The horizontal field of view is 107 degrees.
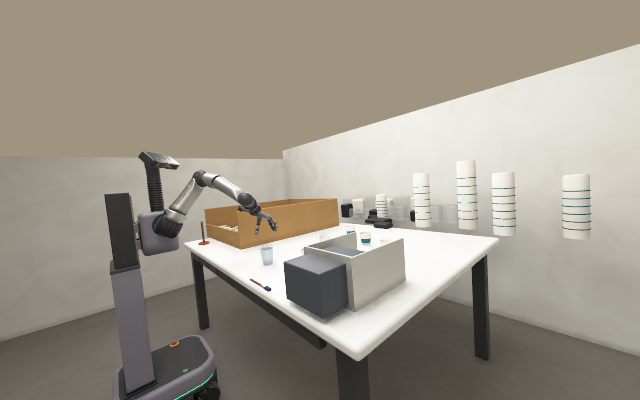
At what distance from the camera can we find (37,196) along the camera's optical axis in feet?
7.202

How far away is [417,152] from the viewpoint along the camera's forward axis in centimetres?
224.1

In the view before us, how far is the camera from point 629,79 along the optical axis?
1.304 m

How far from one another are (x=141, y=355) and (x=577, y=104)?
276.9 cm

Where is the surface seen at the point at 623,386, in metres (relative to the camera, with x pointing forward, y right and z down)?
(1.201, 1.534, 0.943)

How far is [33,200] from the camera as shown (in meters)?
2.179

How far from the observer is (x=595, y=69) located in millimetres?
1390

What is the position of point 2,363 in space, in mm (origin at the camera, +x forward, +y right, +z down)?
(1765, -2359, 1215)

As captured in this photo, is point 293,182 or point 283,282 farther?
point 293,182

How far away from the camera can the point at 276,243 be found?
5.599 feet

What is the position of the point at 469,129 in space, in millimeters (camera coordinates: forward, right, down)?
(1902, 1197, -564)

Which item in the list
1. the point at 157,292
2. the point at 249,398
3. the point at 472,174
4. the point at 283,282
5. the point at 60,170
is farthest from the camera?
the point at 157,292

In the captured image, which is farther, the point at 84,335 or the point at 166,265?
the point at 166,265

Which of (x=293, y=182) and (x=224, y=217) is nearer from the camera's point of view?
(x=224, y=217)

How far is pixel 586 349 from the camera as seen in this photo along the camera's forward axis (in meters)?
1.459

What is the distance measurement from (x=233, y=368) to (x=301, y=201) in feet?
5.091

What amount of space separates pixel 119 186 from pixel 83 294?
3.713ft

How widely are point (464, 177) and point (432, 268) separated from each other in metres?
0.927

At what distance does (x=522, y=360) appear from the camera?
55.65 inches

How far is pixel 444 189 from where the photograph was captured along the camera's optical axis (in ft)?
6.863

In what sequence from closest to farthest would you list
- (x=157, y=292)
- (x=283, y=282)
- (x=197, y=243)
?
(x=283, y=282) → (x=197, y=243) → (x=157, y=292)

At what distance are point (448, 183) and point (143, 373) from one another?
2.365 m

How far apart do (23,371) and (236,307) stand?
1429 millimetres
